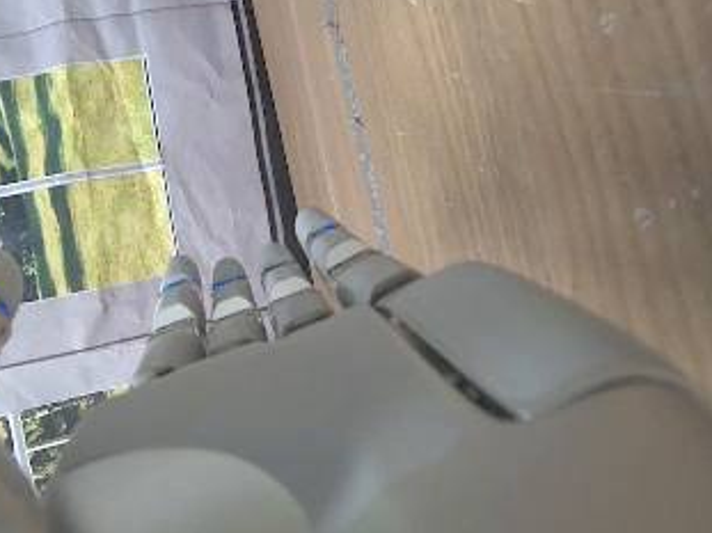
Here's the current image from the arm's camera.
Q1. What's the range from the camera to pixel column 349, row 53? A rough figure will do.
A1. around 31 cm

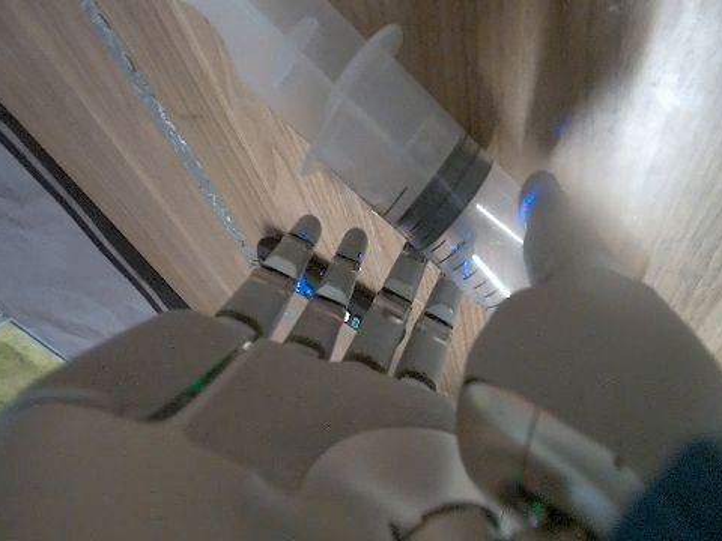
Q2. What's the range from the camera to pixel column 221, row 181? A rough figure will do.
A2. around 28 cm

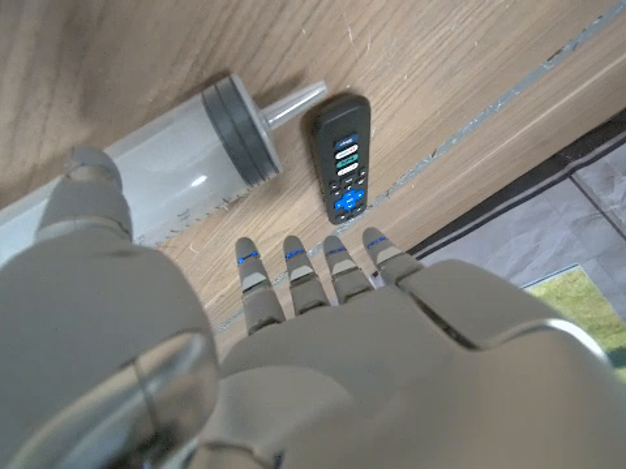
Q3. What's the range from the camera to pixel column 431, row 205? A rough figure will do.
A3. around 42 cm

